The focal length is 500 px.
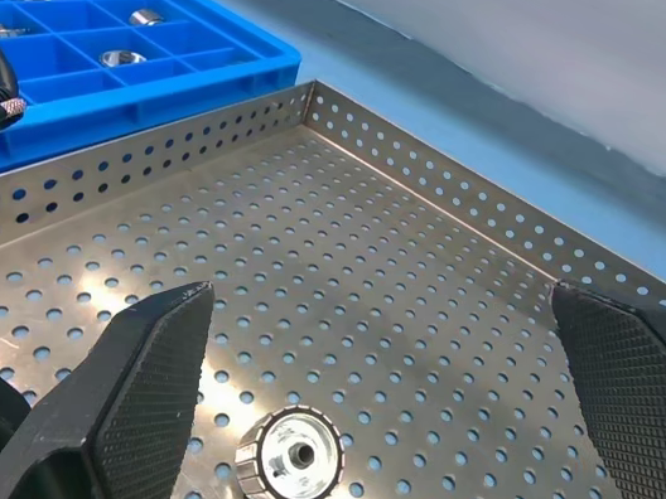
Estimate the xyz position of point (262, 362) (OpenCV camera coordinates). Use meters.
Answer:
(-0.036, 0.058, 0.253)

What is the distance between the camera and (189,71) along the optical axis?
1.256ft

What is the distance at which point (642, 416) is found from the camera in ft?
0.24

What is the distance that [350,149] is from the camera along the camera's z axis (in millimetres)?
435

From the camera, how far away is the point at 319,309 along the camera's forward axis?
291 mm

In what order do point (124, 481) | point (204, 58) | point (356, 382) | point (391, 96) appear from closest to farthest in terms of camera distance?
1. point (124, 481)
2. point (356, 382)
3. point (204, 58)
4. point (391, 96)

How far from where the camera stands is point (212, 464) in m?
0.21

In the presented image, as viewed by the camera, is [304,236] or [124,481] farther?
[304,236]

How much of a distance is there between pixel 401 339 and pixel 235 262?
0.11 m

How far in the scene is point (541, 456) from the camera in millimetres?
262

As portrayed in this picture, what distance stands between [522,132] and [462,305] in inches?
11.38

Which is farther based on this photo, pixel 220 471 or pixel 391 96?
pixel 391 96

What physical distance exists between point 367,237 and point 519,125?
298 millimetres

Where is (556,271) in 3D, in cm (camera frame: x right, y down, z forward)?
(17.1, 1.7, 38.1)

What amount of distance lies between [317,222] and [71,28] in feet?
0.90

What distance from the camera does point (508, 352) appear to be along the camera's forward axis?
31.1 cm

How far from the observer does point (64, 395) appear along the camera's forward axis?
0.06 metres

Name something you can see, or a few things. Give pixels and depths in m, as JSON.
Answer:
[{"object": "roller", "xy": [292, 455], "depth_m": 0.190}]
